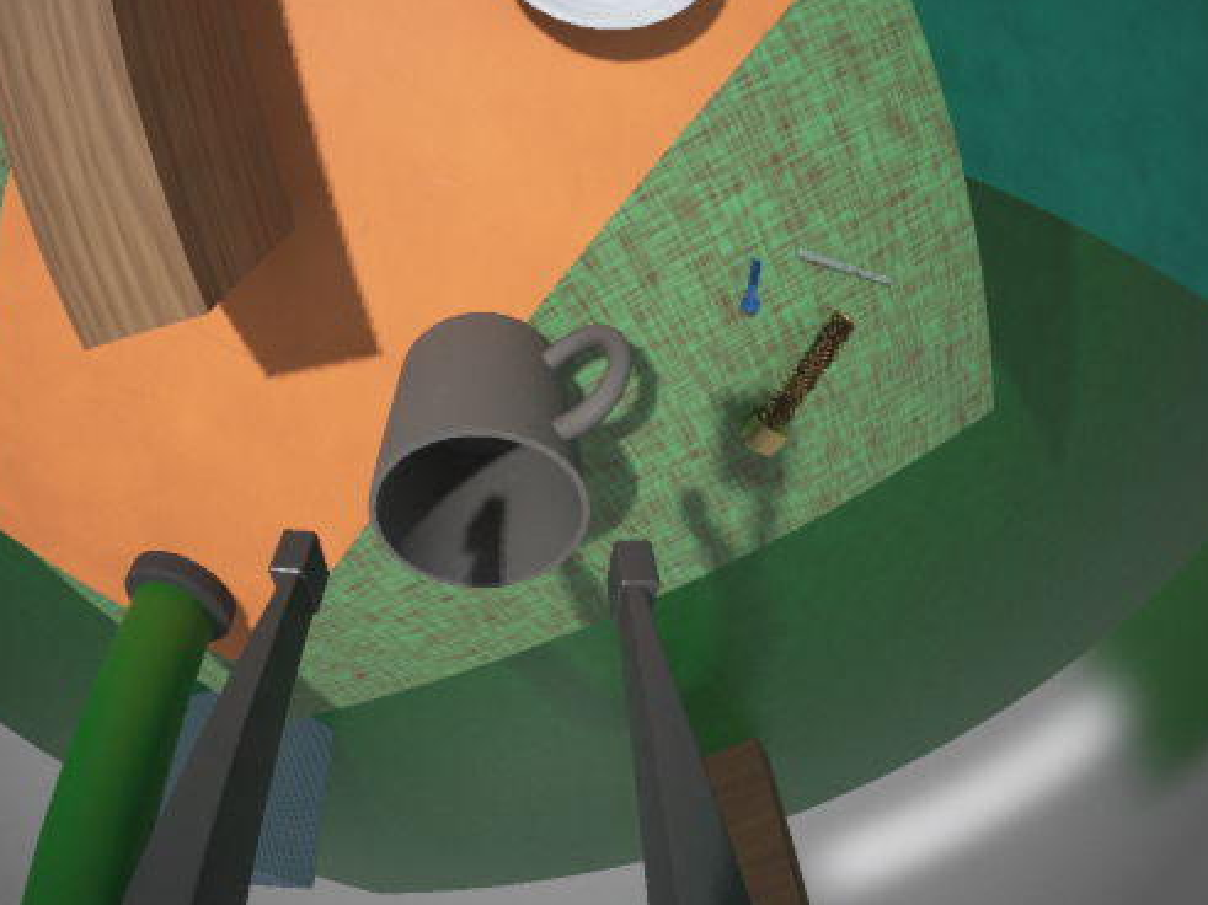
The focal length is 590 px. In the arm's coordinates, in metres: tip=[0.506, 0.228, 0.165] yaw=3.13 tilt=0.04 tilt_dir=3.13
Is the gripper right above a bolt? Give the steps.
Bolt: pixel (751, 298)
Where the gripper would land: (478, 310)
Error right in the picture ≈ 0.131 m
Error up in the picture ≈ 0.012 m
Picture right, in the arm's axes = (cos(yaw), sin(yaw)) = (cos(3.13), sin(3.13)) = (-1.000, 0.012)
Picture up, in the arm's axes = (-sin(yaw), cos(yaw)) = (-0.012, -1.000)
Move = error right × picture right + error up × picture up = 0.131 × (-1.000, 0.012) + 0.012 × (-0.012, -1.000) = (-0.131, -0.010) m
New position = tip + move = (0.506, 0.228) + (-0.131, -0.010) = (0.375, 0.218) m
Length of the move = √((-0.131)² + (-0.010)²) = 0.131 m
Lined up (within 0.02 m)? 0.131 ≥ 0.02, so no
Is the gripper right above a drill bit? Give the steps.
Drill bit: pixel (840, 264)
Where the gripper would land: (478, 310)
Error right in the picture ≈ 0.180 m
Error up in the picture ≈ 0.032 m
Picture right, in the arm's axes = (cos(yaw), sin(yaw)) = (cos(3.13), sin(3.13)) = (-1.000, 0.012)
Picture up, in the arm's axes = (-sin(yaw), cos(yaw)) = (-0.012, -1.000)
Move = error right × picture right + error up × picture up = 0.180 × (-1.000, 0.012) + 0.032 × (-0.012, -1.000) = (-0.180, -0.030) m
New position = tip + move = (0.506, 0.228) + (-0.180, -0.030) = (0.326, 0.198) m
Length of the move = √((-0.180)² + (-0.030)²) = 0.182 m
Lined up (within 0.02 m)? 0.182 ≥ 0.02, so no
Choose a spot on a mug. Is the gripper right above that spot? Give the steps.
Mug: pixel (485, 483)
Where the gripper would land: (478, 310)
Error right in the picture ≈ 0.003 m
Error up in the picture ≈ -0.082 m
Picture right, in the arm's axes = (cos(yaw), sin(yaw)) = (cos(3.13), sin(3.13)) = (-1.000, 0.012)
Picture up, in the arm's axes = (-sin(yaw), cos(yaw)) = (-0.012, -1.000)
Move = error right × picture right + error up × picture up = 0.003 × (-1.000, 0.012) + (-0.082) × (-0.012, -1.000) = (-0.002, 0.082) m
New position = tip + move = (0.506, 0.228) + (-0.002, 0.082) = (0.504, 0.310) m
Length of the move = √((-0.002)² + 0.082²) = 0.082 m
Lined up (within 0.02 m)? 0.082 ≥ 0.02, so no
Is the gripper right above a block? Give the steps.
Block: pixel (124, 92)
Where the gripper would land: (478, 310)
Error right in the picture ≈ -0.102 m
Error up in the picture ≈ 0.115 m
Picture right, in the arm's axes = (cos(yaw), sin(yaw)) = (cos(3.13), sin(3.13)) = (-1.000, 0.012)
Picture up, in the arm's axes = (-sin(yaw), cos(yaw)) = (-0.012, -1.000)
Move = error right × picture right + error up × picture up = -0.102 × (-1.000, 0.012) + 0.115 × (-0.012, -1.000) = (0.101, -0.116) m
New position = tip + move = (0.506, 0.228) + (0.101, -0.116) = (0.607, 0.112) m
Length of the move = √(0.101² + (-0.116)²) = 0.154 m
Lined up (within 0.02 m)? 0.154 ≥ 0.02, so no
